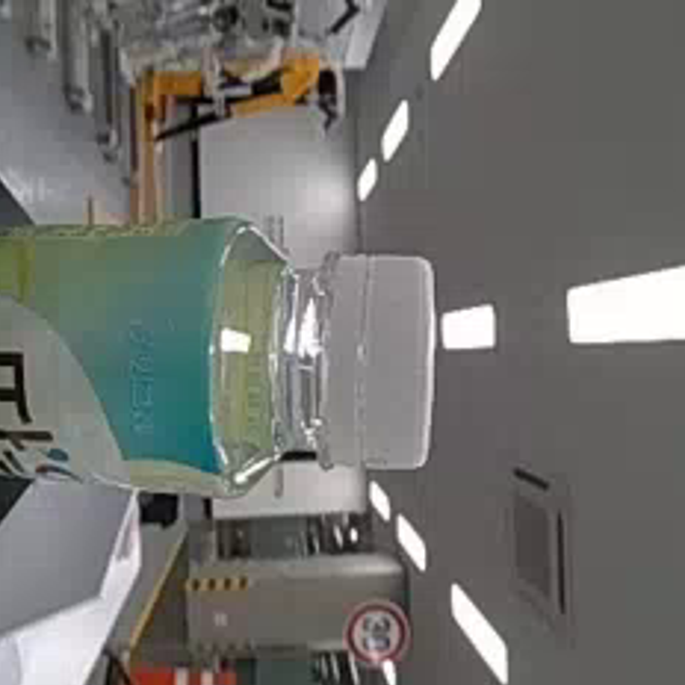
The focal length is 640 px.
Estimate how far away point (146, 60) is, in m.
5.022
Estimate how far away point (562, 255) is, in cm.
357.1
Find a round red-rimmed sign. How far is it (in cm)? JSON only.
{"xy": [379, 630], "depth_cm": 447.9}
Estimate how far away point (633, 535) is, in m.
2.883
